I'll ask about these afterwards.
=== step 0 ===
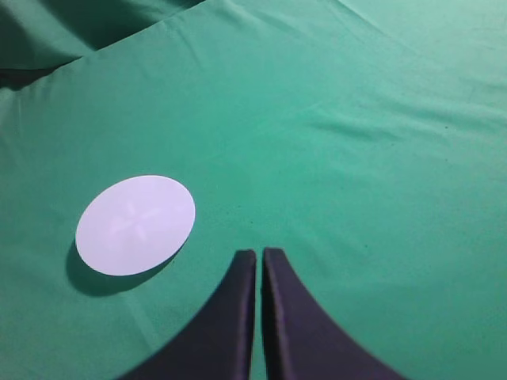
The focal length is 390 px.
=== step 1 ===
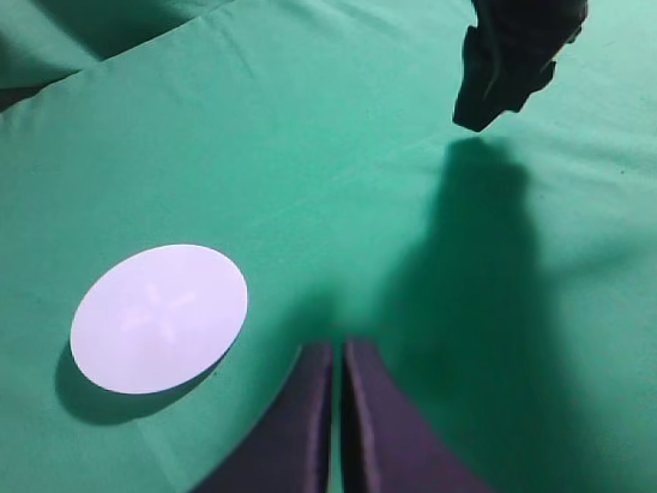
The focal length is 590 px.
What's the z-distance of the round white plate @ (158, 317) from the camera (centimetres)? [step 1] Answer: 39.5
